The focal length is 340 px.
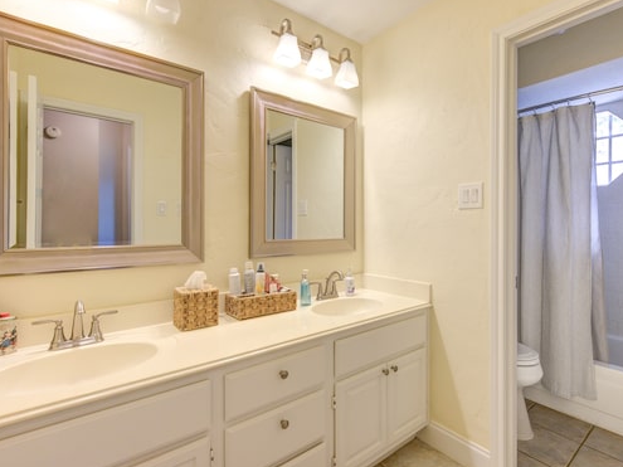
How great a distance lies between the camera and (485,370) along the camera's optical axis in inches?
60.8

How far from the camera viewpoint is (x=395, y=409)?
5.26 ft

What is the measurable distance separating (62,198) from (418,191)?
61.6 inches

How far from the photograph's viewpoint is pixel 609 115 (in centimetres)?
241

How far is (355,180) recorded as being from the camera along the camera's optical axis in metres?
2.10

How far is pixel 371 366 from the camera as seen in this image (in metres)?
1.50

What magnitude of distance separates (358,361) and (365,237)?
875mm

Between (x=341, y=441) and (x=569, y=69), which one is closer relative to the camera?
(x=341, y=441)

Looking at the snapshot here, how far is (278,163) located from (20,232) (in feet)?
3.41

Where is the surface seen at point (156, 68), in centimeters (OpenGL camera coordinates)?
(-63, 69, -143)

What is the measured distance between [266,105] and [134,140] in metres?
0.62

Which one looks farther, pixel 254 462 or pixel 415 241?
pixel 415 241

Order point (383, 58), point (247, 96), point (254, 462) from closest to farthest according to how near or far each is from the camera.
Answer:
point (254, 462)
point (247, 96)
point (383, 58)

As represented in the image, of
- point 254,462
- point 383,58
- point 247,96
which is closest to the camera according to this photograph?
point 254,462

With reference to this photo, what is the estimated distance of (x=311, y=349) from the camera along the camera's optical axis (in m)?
1.31

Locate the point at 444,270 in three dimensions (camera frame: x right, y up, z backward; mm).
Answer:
(683, -183, -1688)

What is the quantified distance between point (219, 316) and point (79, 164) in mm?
811

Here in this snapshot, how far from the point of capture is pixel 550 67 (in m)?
1.92

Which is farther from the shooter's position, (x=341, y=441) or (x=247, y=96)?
(x=247, y=96)

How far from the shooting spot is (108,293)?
1376 mm

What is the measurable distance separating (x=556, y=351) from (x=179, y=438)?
222cm

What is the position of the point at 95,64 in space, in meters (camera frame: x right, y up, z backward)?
(-0.81, 0.64, -1.33)

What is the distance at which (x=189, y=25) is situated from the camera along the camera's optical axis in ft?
4.94
